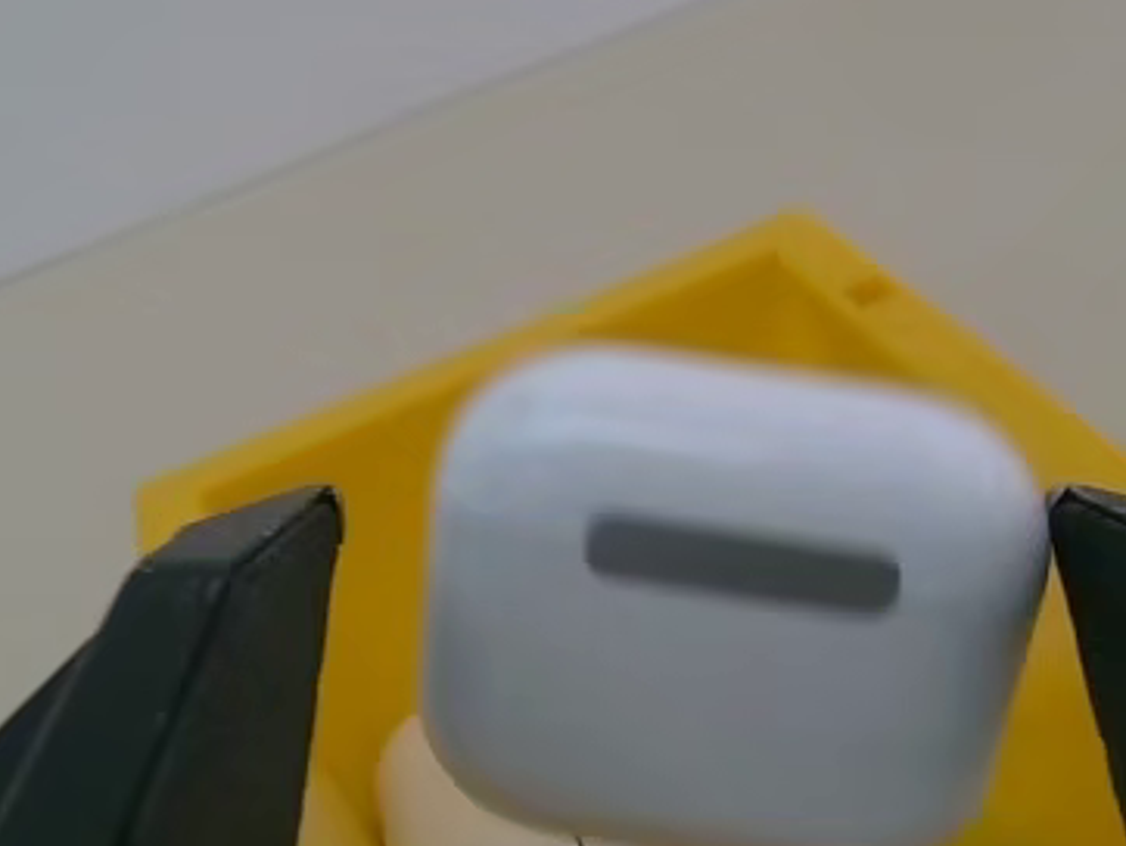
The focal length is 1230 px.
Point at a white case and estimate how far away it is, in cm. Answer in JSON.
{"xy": [738, 601], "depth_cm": 9.2}
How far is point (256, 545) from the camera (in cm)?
8.6
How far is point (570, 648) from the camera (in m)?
0.095
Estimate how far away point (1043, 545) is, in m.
0.092
